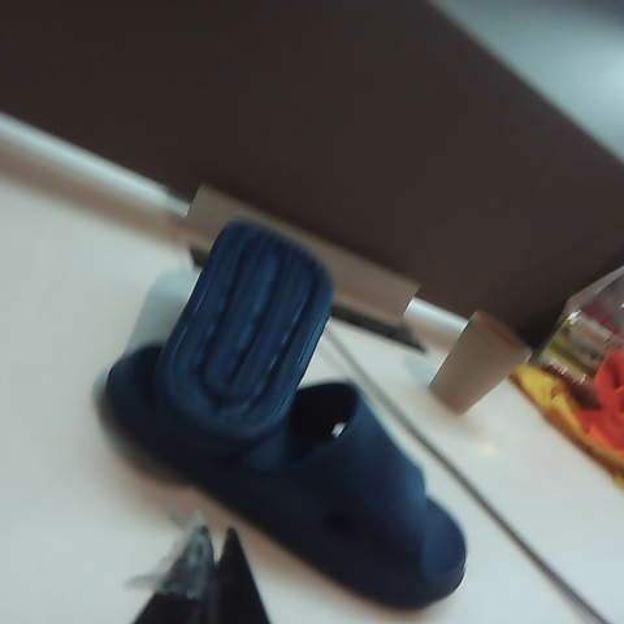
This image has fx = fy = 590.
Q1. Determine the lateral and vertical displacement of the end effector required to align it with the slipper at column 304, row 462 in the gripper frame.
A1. Right by 0.03 metres; down by 0.18 metres

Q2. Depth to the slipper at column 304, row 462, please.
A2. 0.37 metres

